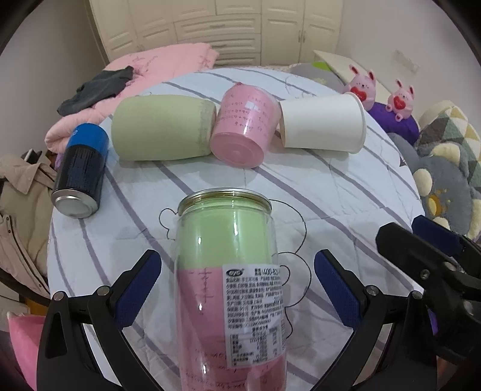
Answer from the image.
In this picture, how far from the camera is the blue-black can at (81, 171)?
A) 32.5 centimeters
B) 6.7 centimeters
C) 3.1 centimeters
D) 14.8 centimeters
D

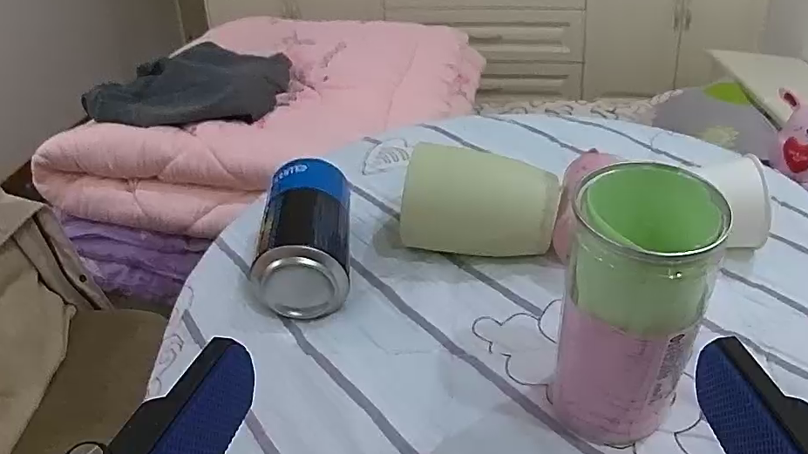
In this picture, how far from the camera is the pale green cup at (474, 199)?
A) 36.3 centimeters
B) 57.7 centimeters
A

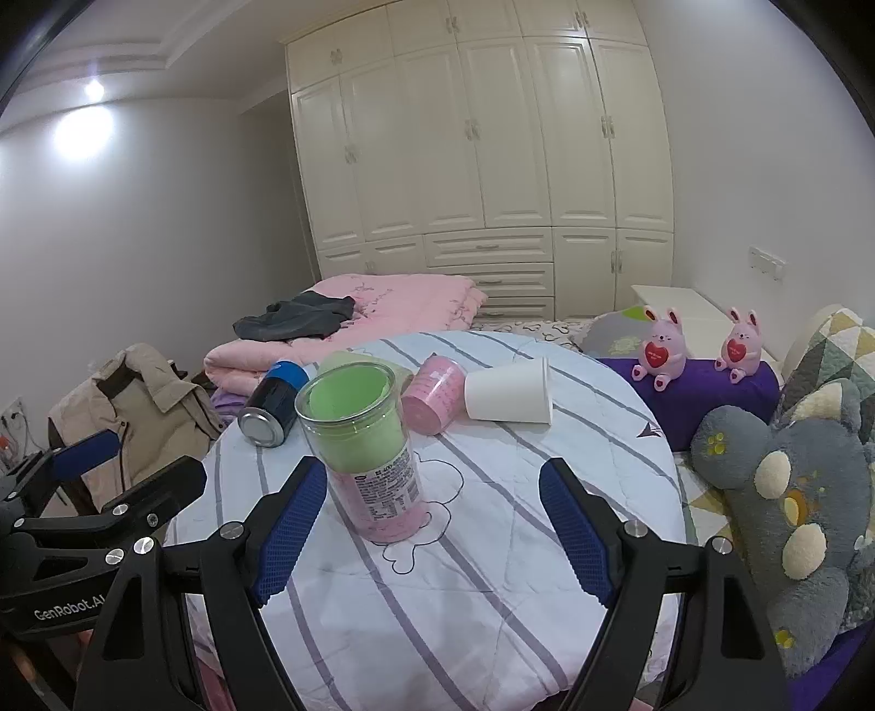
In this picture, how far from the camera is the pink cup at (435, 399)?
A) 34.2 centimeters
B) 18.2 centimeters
A

